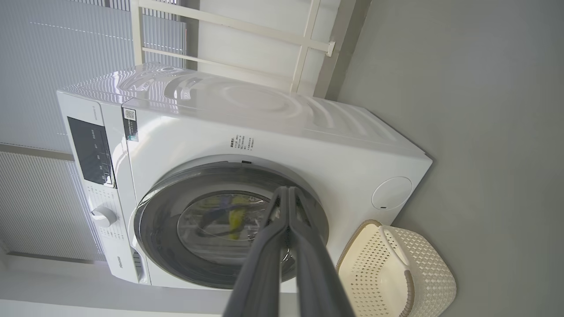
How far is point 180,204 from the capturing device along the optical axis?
0.466 meters

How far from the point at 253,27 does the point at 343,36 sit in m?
0.430

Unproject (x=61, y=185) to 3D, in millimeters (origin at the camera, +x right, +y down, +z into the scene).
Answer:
(-1501, 174, 1394)

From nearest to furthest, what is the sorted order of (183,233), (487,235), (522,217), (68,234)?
1. (522,217)
2. (487,235)
3. (183,233)
4. (68,234)

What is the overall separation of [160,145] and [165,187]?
8.2cm

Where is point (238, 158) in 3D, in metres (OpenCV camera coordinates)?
(-0.087, -0.001, 0.427)

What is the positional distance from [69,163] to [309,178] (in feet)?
5.416

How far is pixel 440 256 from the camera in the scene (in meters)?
0.438

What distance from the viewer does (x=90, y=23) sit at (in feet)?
3.225

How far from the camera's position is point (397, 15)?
0.743 metres

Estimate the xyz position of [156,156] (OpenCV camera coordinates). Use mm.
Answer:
(-252, -6, 425)

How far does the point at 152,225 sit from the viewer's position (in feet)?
1.530

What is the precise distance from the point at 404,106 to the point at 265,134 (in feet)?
1.542

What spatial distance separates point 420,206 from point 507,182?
0.201m

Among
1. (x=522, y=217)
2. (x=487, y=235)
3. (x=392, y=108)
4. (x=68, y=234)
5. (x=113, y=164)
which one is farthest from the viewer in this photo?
(x=68, y=234)

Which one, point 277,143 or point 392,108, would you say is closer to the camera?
point 277,143

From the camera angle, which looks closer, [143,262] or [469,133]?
[469,133]

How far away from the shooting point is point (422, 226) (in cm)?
51.7

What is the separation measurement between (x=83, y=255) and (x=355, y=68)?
2472 mm

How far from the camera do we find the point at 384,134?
569 millimetres

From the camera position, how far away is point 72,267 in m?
1.683

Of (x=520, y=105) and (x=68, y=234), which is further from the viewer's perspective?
(x=68, y=234)

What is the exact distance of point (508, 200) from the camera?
350 mm
